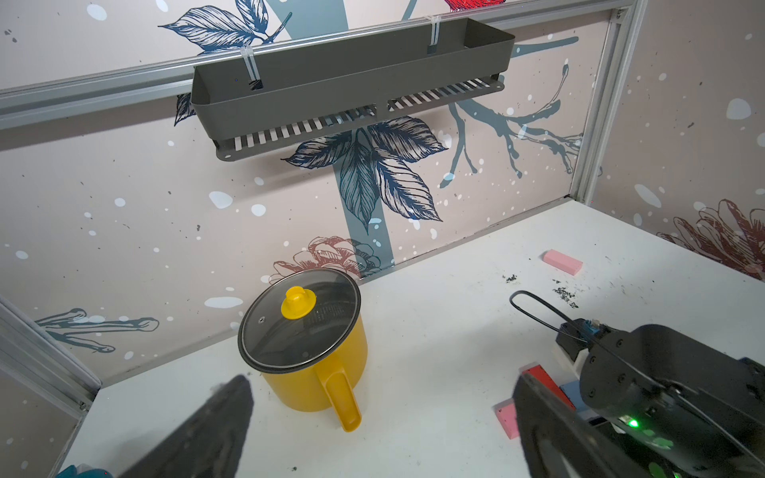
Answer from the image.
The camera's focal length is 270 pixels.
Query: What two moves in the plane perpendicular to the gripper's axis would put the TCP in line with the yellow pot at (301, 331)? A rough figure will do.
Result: Left: 10 centimetres and down: 18 centimetres.
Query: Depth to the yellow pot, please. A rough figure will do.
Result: 35 centimetres.
